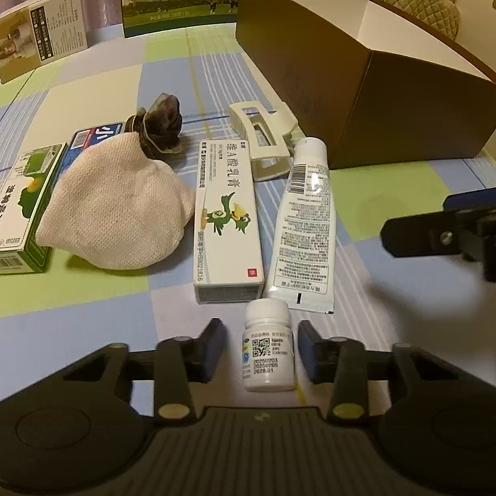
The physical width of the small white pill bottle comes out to 1.0 inches.
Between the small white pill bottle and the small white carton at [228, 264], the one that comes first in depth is the small white pill bottle.
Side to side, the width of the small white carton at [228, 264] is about 1.5 inches.
